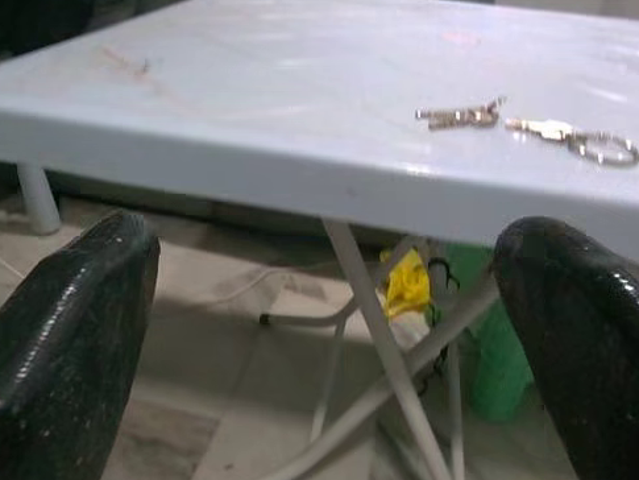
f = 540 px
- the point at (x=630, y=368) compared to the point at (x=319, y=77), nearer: The point at (x=630, y=368)
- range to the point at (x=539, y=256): 3.5 inches
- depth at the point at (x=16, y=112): 13.7 inches
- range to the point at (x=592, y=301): 2.9 inches
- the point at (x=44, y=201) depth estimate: 53.6 inches
